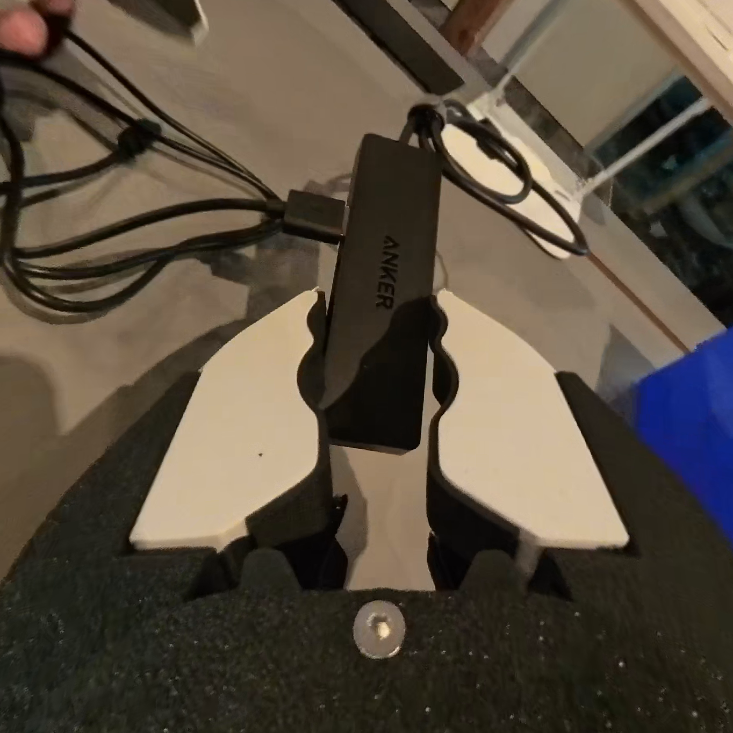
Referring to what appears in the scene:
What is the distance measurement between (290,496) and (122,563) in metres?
0.023

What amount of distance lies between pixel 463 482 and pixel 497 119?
0.497 meters

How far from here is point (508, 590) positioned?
0.057m

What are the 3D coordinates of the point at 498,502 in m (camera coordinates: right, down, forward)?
(0.020, 0.020, 0.068)

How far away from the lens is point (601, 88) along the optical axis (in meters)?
2.982

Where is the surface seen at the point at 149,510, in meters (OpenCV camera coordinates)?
(-0.032, 0.021, 0.068)

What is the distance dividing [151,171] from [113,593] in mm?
192

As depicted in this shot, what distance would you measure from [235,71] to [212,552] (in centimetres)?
29.2

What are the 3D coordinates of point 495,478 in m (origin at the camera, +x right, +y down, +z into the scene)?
(0.021, 0.018, 0.071)

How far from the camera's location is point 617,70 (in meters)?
2.872

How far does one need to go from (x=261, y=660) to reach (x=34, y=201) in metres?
0.185

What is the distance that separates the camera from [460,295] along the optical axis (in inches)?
10.99

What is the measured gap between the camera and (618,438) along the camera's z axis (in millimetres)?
77

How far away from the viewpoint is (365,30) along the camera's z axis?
0.394 metres

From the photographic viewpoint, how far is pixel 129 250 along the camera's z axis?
173mm

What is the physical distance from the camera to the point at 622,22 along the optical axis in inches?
106.26

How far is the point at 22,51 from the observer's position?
12.4 centimetres
